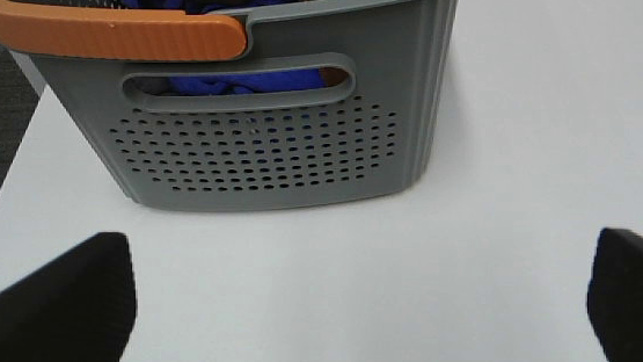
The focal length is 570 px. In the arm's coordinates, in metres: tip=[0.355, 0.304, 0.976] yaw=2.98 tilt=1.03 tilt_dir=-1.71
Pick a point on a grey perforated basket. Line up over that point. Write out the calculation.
Grey perforated basket: pixel (273, 147)
Spot straight below the gripper: below the picture
Gap right in the picture ~ -0.056 m
Gap up in the picture ~ 0.153 m
Picture right, in the arm's axes = (cos(yaw), sin(yaw)) = (cos(2.98), sin(2.98)) = (-0.987, 0.161)
Picture up, in the arm's axes = (-sin(yaw), cos(yaw)) = (-0.161, -0.987)
Move = gap right * picture right + gap up * picture up = -0.056 * (-0.987, 0.161) + 0.153 * (-0.161, -0.987) = (0.031, -0.160) m
New position = tip + move = (0.355, 0.304) + (0.031, -0.160) = (0.386, 0.144) m
Length of the move = sqrt(0.031**2 + (-0.160)**2) = 0.163 m
Lined up already (within 0.02 m)? 0.163 >= 0.02, so no
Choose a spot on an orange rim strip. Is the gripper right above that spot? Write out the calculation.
Orange rim strip: pixel (122, 29)
Spot straight below the gripper: below the picture
Gap right in the picture ~ -0.110 m
Gap up in the picture ~ 0.145 m
Picture right, in the arm's axes = (cos(yaw), sin(yaw)) = (cos(2.98), sin(2.98)) = (-0.987, 0.161)
Picture up, in the arm's axes = (-sin(yaw), cos(yaw)) = (-0.161, -0.987)
Move = gap right * picture right + gap up * picture up = -0.110 * (-0.987, 0.161) + 0.145 * (-0.161, -0.987) = (0.085, -0.161) m
New position = tip + move = (0.355, 0.304) + (0.085, -0.161) = (0.440, 0.143) m
Length of the move = sqrt(0.085**2 + (-0.161)**2) = 0.182 m
Lined up (within 0.02 m)? 0.182 >= 0.02, so no
